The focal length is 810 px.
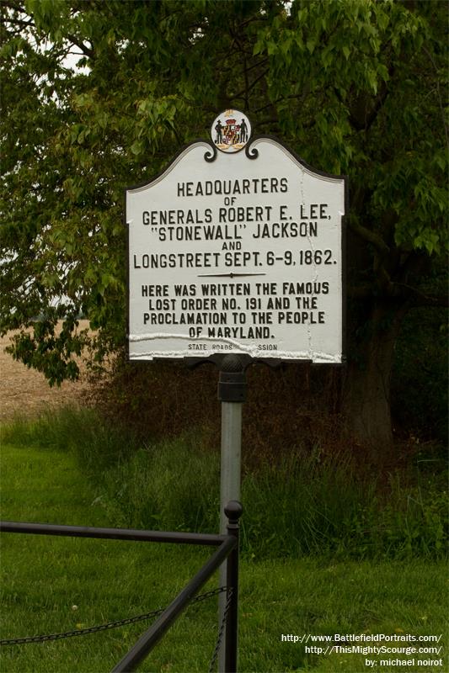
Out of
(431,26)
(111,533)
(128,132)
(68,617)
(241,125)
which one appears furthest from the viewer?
(431,26)

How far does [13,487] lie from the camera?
952cm

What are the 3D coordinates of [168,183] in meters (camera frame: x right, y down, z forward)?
(-0.32, -0.89, 4.72)

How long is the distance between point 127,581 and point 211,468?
186cm

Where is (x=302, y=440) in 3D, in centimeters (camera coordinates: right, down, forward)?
(79, 105, 823)

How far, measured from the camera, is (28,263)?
8812 mm

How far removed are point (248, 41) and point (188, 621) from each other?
5070 millimetres

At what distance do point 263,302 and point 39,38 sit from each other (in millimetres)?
4979

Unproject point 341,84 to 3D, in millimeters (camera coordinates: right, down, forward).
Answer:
(886, -1908, 6141)

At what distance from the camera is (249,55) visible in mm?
7852

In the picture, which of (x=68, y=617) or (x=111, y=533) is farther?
(x=68, y=617)

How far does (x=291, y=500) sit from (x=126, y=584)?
1580 millimetres

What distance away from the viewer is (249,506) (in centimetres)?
691

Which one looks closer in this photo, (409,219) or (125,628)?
(125,628)

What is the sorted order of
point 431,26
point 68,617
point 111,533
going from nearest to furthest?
point 111,533 < point 68,617 < point 431,26

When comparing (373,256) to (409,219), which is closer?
(409,219)

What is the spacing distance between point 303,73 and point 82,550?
427 cm

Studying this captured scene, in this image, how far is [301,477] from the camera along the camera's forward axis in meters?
7.09

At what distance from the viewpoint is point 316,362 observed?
4.41 metres

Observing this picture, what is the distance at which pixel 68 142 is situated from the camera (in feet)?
23.3

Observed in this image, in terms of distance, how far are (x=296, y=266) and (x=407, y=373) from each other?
302 inches

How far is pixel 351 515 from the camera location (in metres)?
6.80

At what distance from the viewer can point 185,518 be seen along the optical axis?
23.8ft
